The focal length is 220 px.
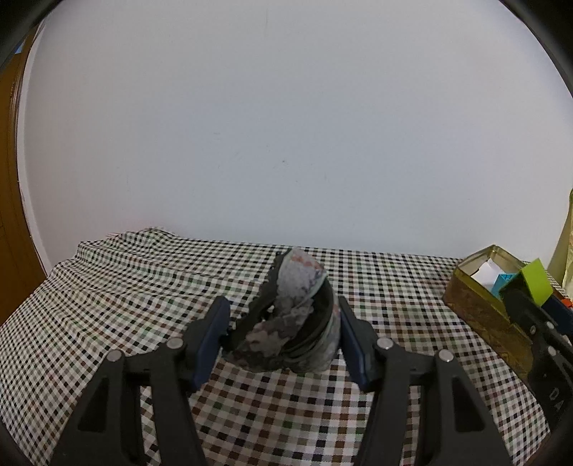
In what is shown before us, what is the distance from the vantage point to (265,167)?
0.337 metres

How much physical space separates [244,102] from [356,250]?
31.0cm

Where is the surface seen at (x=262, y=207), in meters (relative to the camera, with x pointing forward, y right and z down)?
(0.366, -0.032, -0.062)

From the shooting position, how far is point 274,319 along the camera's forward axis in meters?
0.090

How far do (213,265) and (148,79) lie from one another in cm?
40.7

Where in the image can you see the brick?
[533,283]

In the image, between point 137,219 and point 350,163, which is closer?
point 350,163

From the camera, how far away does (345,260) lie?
0.326 metres

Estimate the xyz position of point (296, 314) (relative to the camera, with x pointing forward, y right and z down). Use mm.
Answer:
(91, 6, 30)

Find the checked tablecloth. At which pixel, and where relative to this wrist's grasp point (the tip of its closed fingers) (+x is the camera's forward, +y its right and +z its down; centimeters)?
[125,286], offset (12.2, -22.2, 2.6)

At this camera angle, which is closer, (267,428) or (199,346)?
(199,346)

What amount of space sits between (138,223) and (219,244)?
0.234 meters

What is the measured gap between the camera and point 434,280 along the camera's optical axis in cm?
26.8

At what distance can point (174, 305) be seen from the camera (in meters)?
0.232

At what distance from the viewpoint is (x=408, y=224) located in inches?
12.86

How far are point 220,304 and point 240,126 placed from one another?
0.308 meters

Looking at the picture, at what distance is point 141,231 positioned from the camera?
0.379 m

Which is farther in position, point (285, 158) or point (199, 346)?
point (285, 158)

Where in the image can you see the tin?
(476, 308)

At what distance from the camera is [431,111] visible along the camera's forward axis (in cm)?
23.6
